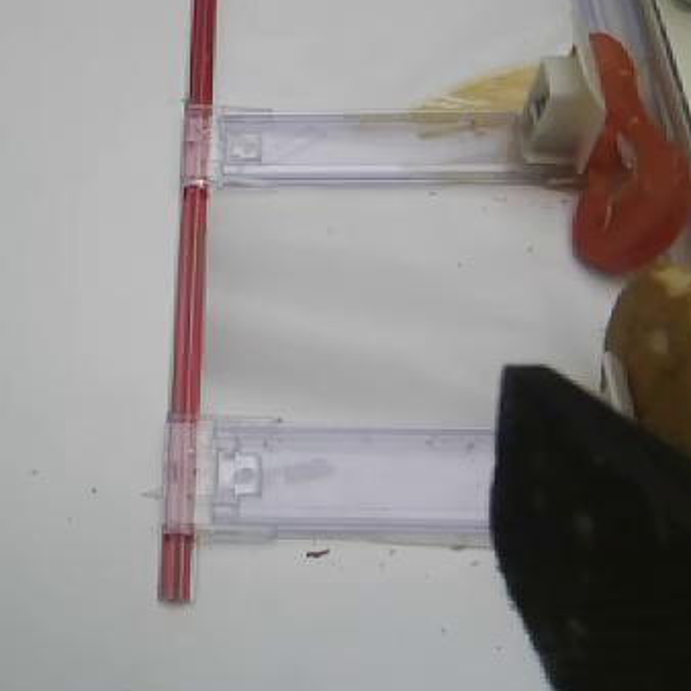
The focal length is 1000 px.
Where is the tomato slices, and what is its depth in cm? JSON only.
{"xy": [626, 174], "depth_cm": 36.9}
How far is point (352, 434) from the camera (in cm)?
34.1
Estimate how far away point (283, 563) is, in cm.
32.0
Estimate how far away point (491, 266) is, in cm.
37.2
